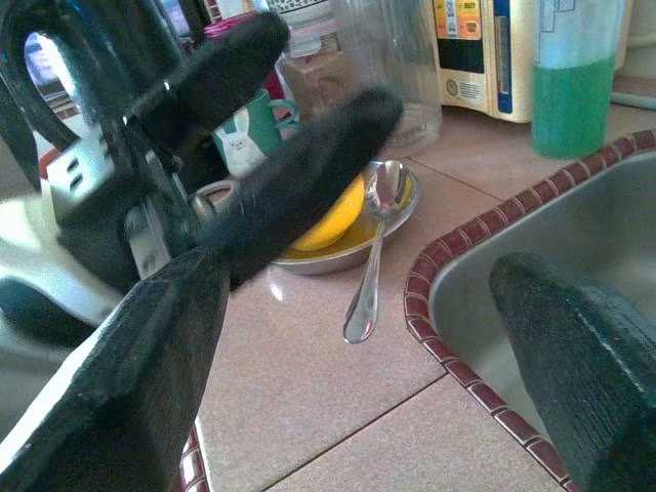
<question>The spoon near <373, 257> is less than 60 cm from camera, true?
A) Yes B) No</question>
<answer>A) Yes</answer>
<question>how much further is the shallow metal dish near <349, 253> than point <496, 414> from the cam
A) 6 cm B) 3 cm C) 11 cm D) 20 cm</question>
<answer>C) 11 cm</answer>
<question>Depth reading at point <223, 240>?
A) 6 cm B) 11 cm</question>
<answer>B) 11 cm</answer>
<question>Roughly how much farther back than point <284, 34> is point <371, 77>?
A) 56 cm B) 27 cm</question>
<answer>B) 27 cm</answer>
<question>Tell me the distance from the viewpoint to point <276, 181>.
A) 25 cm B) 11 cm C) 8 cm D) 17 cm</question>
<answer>B) 11 cm</answer>
